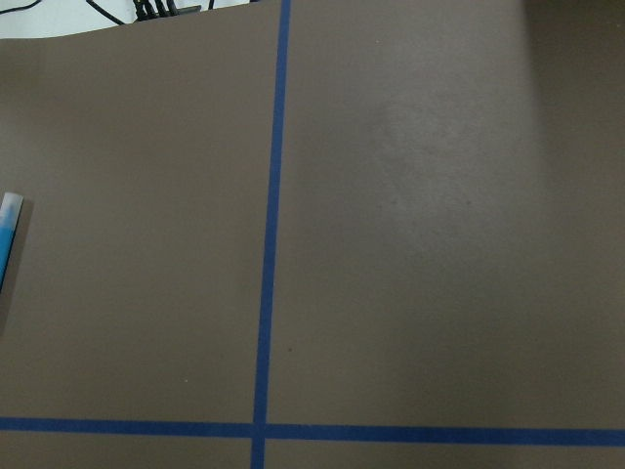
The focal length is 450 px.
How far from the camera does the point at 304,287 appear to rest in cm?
36.0

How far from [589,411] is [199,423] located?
0.902ft

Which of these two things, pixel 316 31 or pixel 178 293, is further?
pixel 316 31

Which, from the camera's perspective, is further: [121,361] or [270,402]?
[121,361]

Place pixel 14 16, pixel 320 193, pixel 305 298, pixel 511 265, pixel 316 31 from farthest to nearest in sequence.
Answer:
pixel 14 16
pixel 316 31
pixel 320 193
pixel 305 298
pixel 511 265

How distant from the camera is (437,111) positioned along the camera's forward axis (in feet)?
1.24

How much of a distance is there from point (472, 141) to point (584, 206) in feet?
0.31

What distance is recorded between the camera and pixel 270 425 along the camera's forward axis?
13.21 inches

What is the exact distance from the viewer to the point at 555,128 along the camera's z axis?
351mm

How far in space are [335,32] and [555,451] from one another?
38.2 cm

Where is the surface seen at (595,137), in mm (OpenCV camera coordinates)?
(215, -73, 342)

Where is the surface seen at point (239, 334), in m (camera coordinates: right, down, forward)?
(-0.059, 0.082, 0.362)

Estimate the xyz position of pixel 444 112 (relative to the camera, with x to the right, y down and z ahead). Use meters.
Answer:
(0.110, -0.100, 0.376)

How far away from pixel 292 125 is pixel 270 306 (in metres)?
0.16

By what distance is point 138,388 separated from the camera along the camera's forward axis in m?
0.37

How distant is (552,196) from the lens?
1.104 ft

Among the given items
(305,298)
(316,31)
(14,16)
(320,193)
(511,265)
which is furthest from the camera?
(14,16)

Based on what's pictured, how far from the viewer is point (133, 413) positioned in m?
0.36

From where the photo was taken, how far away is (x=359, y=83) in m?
0.40

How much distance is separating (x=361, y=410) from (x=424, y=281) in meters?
0.10

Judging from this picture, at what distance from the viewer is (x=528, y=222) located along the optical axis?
33.5 centimetres

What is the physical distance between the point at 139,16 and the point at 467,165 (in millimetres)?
482

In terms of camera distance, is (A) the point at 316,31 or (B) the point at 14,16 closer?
(A) the point at 316,31
